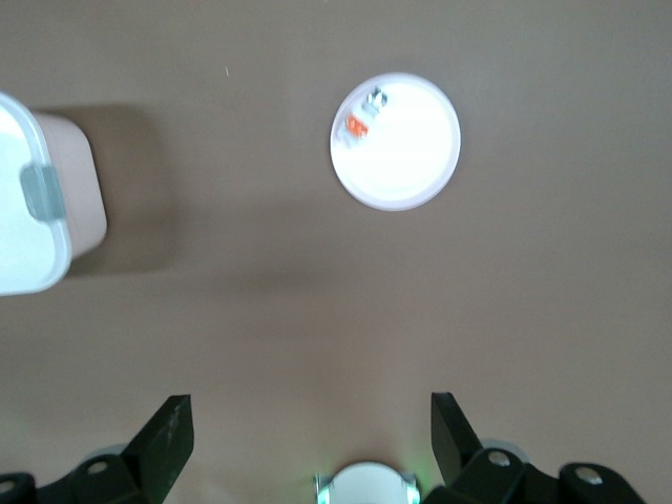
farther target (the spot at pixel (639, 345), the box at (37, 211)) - The spot at pixel (639, 345).
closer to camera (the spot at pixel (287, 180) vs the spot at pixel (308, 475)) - The spot at pixel (287, 180).
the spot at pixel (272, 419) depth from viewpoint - 722 mm.
